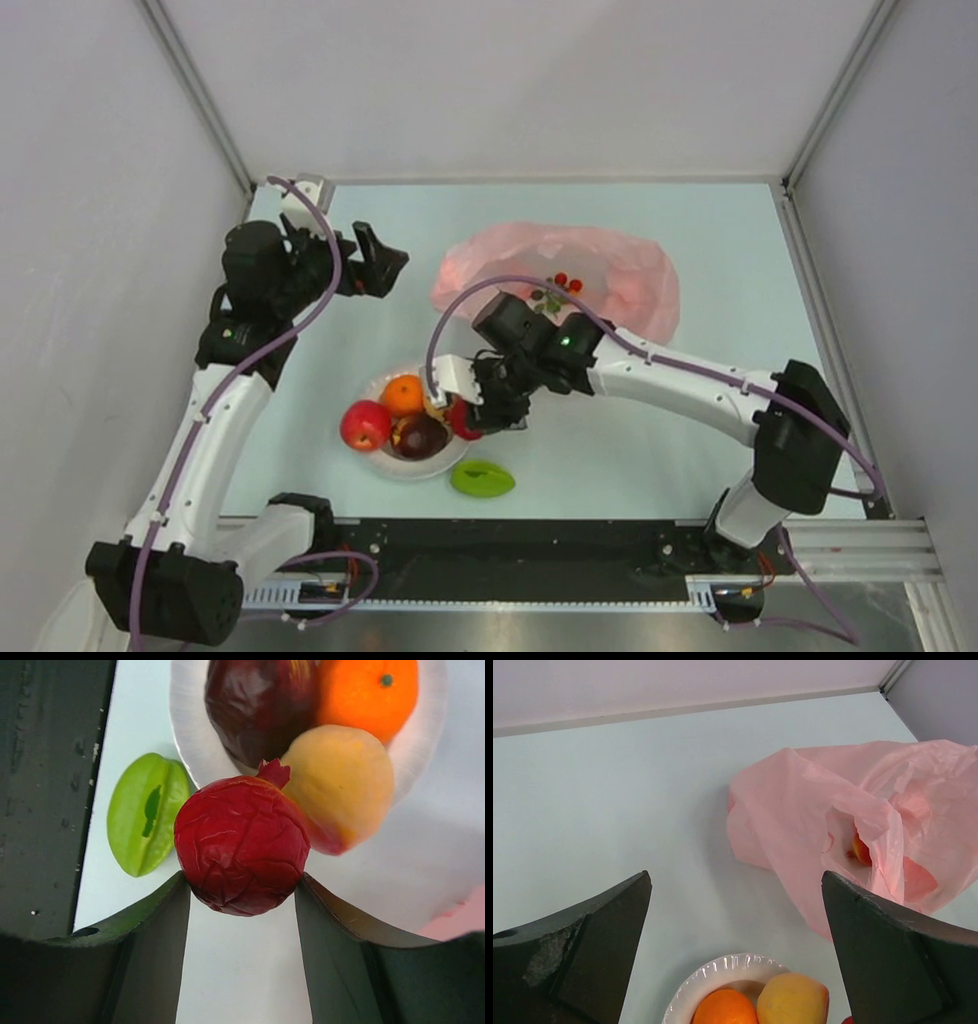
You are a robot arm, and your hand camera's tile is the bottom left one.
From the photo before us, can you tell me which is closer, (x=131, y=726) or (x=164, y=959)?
(x=164, y=959)

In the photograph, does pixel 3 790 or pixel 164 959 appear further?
pixel 3 790

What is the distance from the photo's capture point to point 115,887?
0.869ft

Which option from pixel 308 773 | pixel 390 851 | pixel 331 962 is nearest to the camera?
pixel 331 962

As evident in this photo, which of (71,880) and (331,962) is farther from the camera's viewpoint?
(71,880)

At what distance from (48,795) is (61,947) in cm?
24.7

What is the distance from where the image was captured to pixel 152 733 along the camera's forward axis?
24.3cm

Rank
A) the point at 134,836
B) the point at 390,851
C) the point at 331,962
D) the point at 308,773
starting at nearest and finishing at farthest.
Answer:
1. the point at 331,962
2. the point at 308,773
3. the point at 134,836
4. the point at 390,851

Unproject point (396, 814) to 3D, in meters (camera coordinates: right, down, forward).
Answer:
(0.141, -0.028, 0.276)

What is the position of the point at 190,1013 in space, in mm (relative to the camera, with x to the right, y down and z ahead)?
(-57, 171, 297)

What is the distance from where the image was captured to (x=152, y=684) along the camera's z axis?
9.30 inches

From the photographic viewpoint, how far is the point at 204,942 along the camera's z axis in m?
0.283

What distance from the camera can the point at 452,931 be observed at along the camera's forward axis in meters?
0.307

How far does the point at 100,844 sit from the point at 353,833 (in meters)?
0.207

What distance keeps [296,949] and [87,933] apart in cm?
25.1

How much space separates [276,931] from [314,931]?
0.190 meters

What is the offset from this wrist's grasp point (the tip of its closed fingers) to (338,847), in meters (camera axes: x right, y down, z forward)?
(0.055, -0.015, 0.023)

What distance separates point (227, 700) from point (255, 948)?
220mm

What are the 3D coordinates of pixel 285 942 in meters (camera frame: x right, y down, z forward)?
(0.039, 0.097, 0.291)

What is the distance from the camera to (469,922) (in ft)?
1.004

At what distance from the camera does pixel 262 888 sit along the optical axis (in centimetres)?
11.8

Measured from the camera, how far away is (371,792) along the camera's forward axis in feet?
0.533

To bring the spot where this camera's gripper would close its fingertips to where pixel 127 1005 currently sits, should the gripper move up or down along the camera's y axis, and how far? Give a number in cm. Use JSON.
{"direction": "down", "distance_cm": 2.2}

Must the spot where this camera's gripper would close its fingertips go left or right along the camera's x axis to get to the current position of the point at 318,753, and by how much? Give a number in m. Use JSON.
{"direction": "right", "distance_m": 0.042}

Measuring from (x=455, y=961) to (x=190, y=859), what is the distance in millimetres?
96

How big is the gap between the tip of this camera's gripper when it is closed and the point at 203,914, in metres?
0.142

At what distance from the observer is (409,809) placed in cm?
27.6
